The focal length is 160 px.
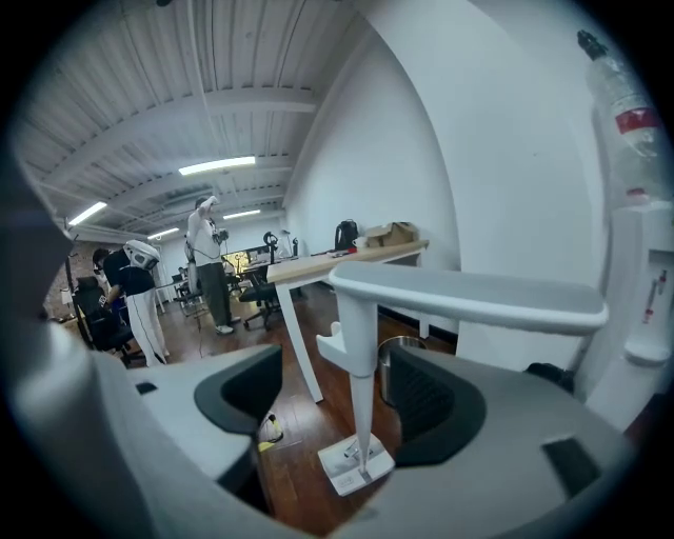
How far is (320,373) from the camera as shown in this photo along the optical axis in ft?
3.225

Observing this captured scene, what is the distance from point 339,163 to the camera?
1.713m

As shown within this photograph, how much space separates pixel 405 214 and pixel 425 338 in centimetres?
97.8

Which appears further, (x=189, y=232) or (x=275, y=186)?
(x=275, y=186)

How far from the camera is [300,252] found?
4494 mm

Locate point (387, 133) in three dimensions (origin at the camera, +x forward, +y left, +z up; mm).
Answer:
(995, -407, 1069)

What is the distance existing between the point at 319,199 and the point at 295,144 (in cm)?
154.1

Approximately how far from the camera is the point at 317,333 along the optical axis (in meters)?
1.532

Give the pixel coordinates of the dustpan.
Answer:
(356, 463)

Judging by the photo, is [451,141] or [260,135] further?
[260,135]

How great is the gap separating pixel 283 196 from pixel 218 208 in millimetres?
2122

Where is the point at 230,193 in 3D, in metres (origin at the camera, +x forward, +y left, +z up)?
(4.034, 3.199, 2.286)

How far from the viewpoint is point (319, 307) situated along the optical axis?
2.196 meters

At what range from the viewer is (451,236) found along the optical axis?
830 millimetres

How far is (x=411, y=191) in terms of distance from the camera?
1.000 m

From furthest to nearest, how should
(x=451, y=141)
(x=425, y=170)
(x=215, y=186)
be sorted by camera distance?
(x=215, y=186), (x=425, y=170), (x=451, y=141)

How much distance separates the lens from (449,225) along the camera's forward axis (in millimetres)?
825

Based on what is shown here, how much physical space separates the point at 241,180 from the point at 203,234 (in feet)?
9.318
